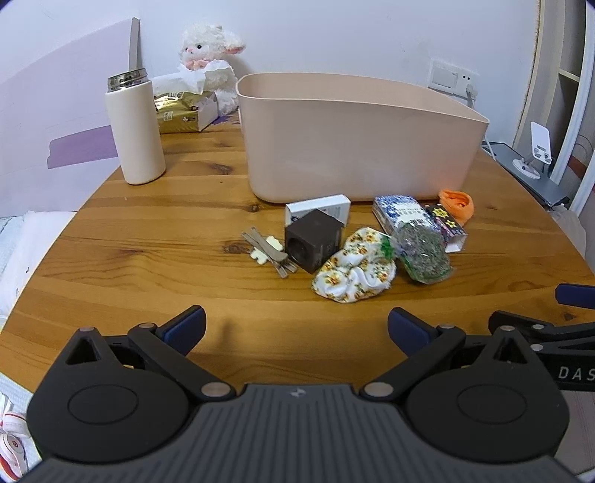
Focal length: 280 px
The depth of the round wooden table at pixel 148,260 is 228 millimeters.
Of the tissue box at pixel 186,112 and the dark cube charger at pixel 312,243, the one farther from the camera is the tissue box.
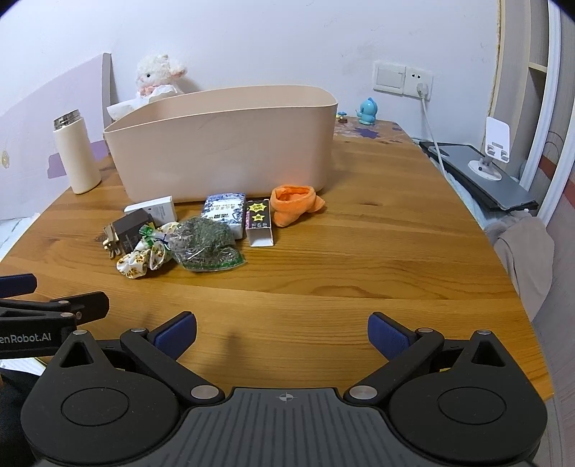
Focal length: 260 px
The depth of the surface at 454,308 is 203 millimeters.
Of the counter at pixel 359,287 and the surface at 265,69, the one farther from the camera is the surface at 265,69.
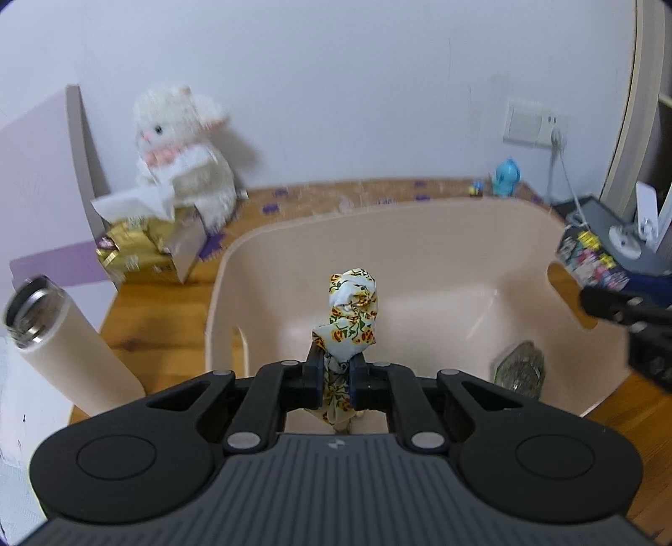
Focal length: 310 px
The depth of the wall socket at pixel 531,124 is 485 millimeters.
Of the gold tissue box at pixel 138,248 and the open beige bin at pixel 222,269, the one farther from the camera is the gold tissue box.
